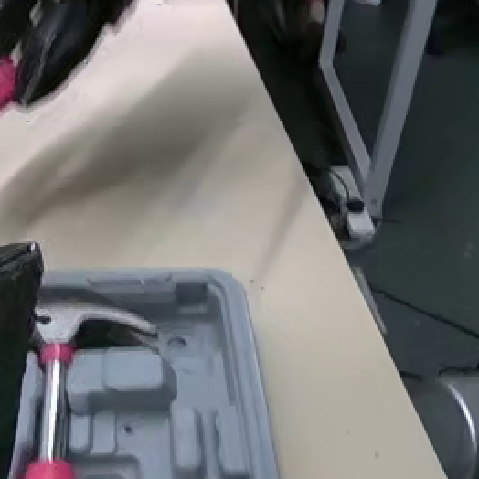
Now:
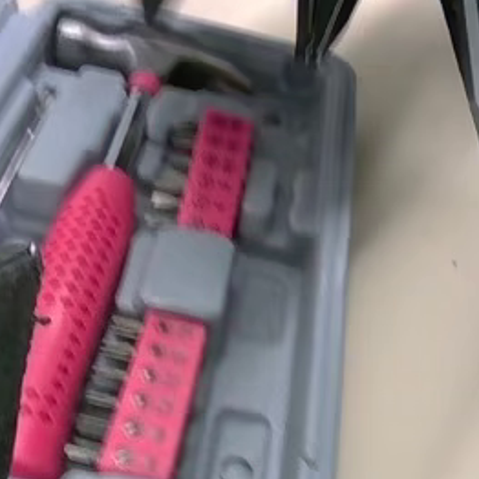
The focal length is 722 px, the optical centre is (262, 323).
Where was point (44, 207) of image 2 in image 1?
out of view
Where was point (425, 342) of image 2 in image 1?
out of view
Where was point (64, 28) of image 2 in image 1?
out of view
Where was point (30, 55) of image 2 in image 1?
out of view
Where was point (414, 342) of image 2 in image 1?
out of view
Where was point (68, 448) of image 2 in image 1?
out of view
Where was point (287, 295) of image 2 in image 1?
out of view
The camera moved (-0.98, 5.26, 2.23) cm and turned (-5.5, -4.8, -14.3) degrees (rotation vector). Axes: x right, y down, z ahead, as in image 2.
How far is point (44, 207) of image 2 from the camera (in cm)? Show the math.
Same point in image 1: out of view, so can't triangulate
Estimated depth: about 21.1 cm
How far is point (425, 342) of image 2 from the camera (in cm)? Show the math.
Same point in image 1: out of view, so can't triangulate
Estimated depth: about 22.7 cm
